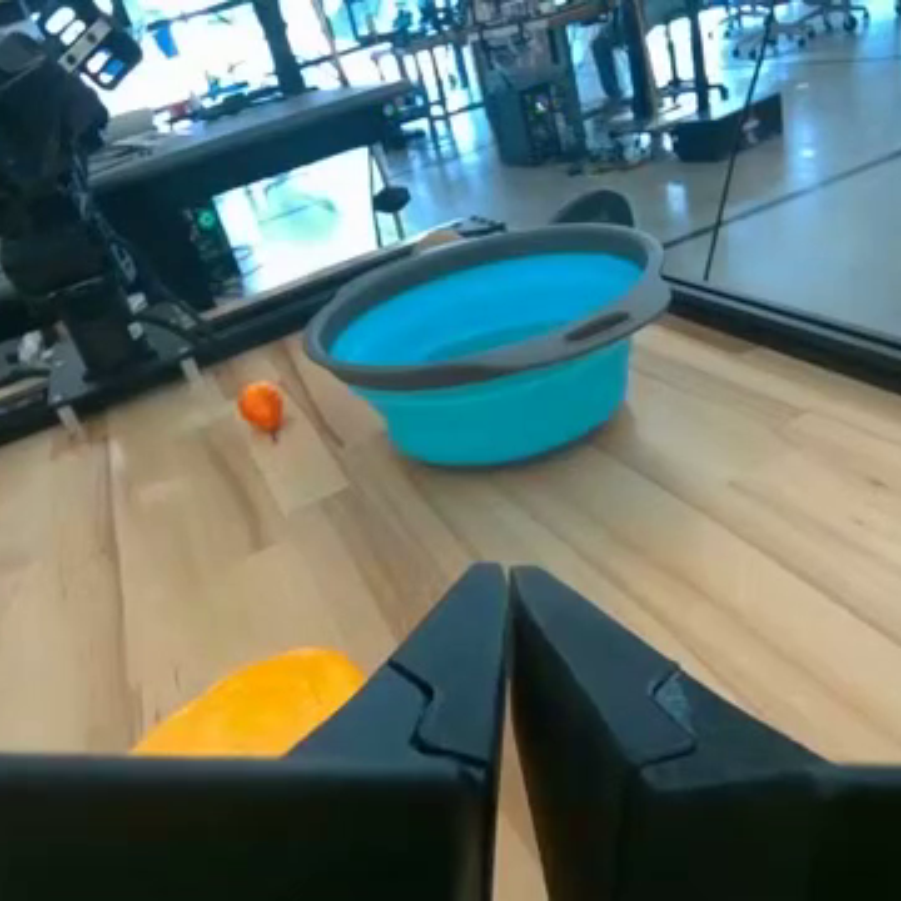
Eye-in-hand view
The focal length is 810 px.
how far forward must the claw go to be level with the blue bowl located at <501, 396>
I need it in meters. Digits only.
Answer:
0.28
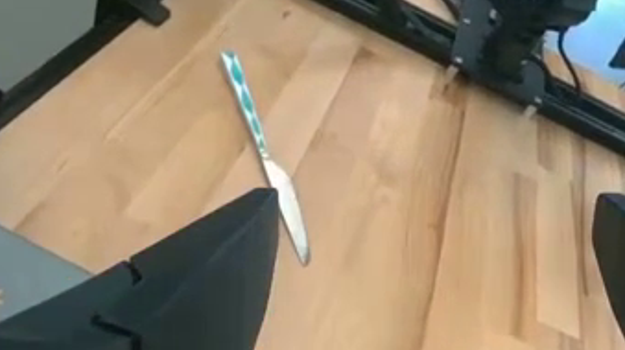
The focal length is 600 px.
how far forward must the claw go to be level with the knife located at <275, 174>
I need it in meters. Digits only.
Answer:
0.34
